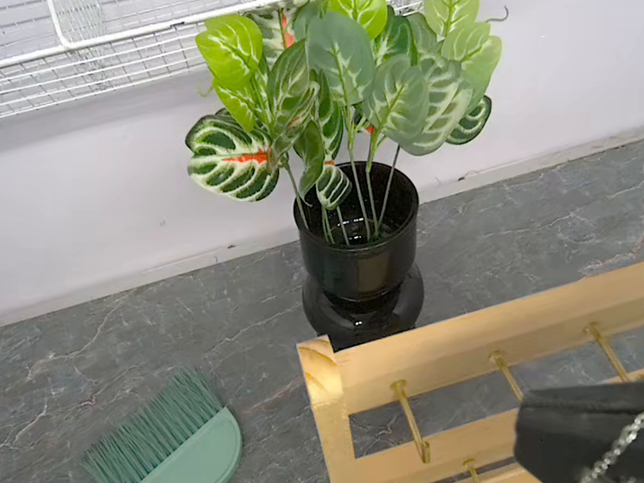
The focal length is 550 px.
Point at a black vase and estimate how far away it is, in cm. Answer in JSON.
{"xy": [365, 281], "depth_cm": 39.7}
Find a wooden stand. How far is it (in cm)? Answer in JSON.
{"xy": [554, 318], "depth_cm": 21.0}
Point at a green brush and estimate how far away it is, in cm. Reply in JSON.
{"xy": [165, 460], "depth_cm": 48.1}
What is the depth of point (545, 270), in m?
0.58
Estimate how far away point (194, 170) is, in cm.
32.5
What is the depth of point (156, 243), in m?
0.64
